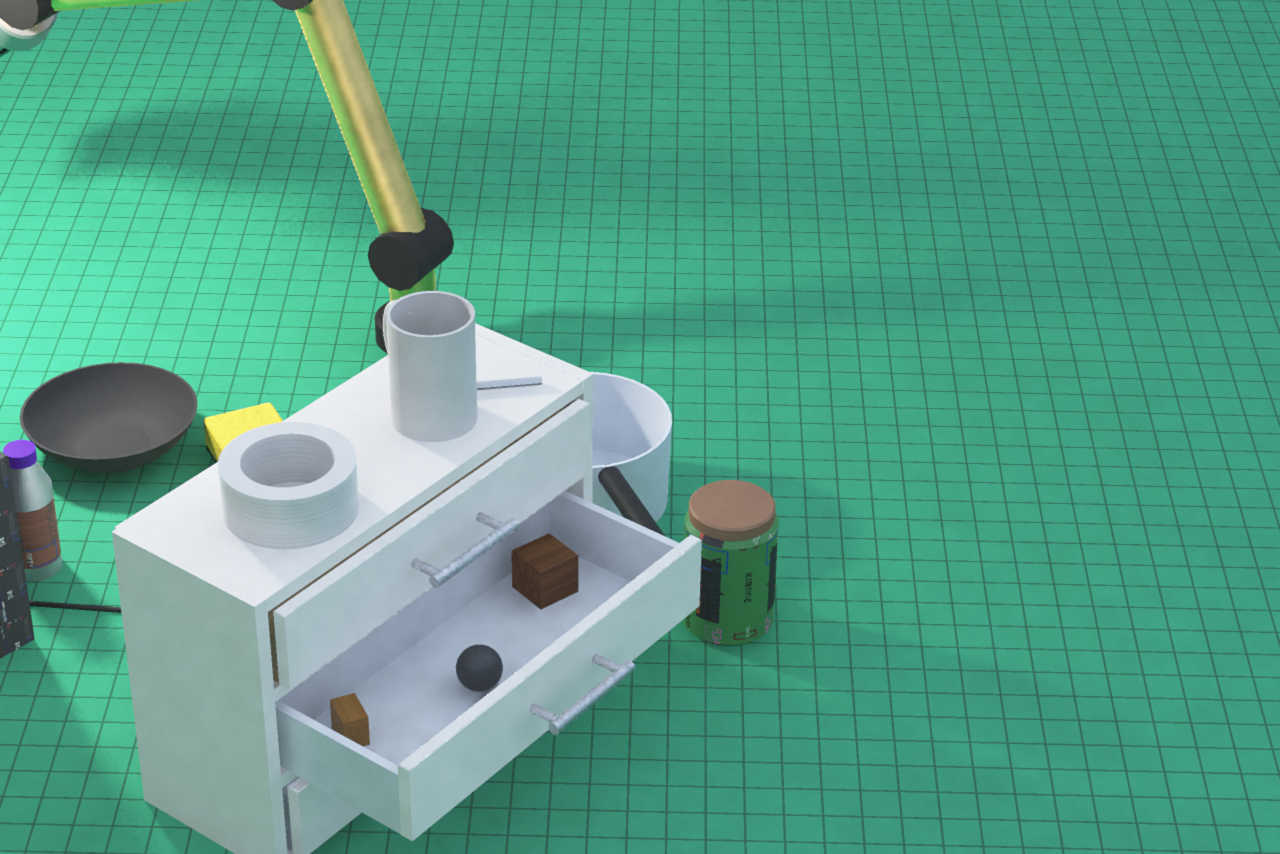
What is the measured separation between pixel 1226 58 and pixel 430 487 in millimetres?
1723

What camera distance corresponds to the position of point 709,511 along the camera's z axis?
240.6 cm

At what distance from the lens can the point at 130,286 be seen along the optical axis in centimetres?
298.4

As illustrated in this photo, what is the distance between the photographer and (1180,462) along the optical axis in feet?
8.932

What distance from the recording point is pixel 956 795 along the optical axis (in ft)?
7.529

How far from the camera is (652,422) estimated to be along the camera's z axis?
2661 mm

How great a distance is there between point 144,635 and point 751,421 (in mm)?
828

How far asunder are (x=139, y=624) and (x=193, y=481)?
0.410 ft

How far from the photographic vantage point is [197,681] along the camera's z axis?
2.137 m

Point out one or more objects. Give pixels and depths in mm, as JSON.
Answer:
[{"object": "ball", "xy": [479, 668], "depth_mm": 2210}]

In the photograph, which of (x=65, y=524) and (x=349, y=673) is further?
(x=65, y=524)

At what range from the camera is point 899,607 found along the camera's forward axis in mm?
2514

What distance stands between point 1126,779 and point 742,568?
389mm

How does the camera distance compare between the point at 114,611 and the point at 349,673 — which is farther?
the point at 114,611

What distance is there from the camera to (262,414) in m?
2.704

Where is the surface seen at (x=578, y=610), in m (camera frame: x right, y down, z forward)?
(-0.054, 0.162, 2.330)

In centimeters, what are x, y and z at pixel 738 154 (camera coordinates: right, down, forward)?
(12.2, -33.7, 326.6)

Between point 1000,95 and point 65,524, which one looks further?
point 1000,95
